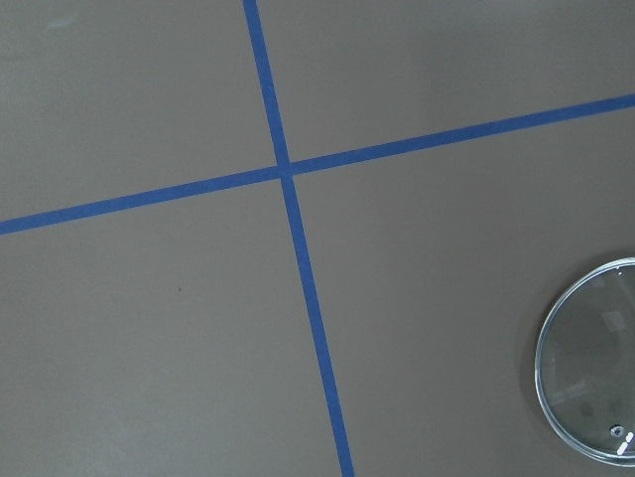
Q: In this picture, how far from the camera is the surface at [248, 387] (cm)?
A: About 37.2 centimetres.
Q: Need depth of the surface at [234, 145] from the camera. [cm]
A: Around 36.1 centimetres.
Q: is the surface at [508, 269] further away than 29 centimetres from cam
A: Yes
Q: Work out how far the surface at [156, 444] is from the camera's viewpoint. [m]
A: 0.372 metres, roughly.
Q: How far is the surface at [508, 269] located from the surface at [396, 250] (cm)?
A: Somewhere around 9.3 centimetres.
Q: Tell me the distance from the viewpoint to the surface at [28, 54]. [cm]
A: Roughly 35.2 centimetres.
